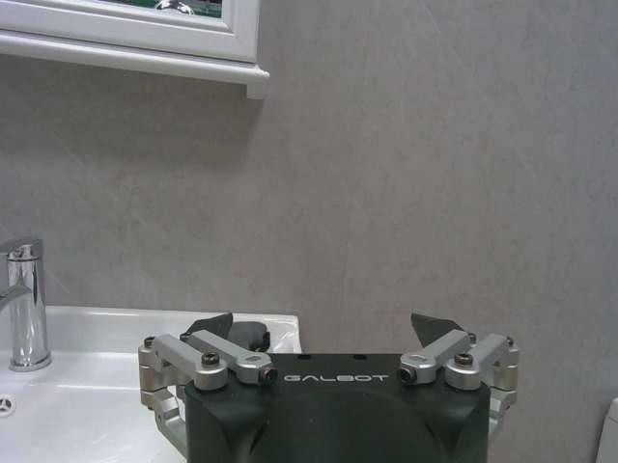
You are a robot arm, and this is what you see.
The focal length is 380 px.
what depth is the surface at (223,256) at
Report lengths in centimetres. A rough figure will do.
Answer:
approx. 64 cm
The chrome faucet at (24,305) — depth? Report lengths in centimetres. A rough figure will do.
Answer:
approx. 52 cm
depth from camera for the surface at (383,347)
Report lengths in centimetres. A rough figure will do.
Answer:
approx. 71 cm
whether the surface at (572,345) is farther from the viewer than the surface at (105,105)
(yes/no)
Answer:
yes
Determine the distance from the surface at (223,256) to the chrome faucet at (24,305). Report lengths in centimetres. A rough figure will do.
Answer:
approx. 29 cm
